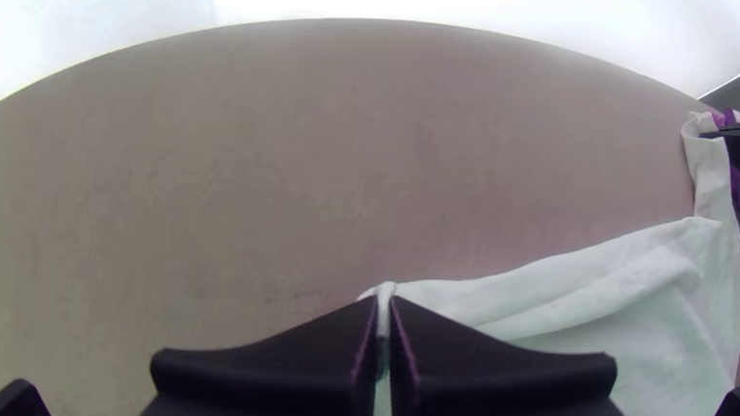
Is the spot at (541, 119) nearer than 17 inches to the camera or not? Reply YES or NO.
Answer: YES
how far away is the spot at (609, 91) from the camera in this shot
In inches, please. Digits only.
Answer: 8.5
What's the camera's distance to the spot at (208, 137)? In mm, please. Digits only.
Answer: 137
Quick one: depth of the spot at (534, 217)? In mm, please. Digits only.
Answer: 165
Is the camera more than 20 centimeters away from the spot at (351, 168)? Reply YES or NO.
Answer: NO
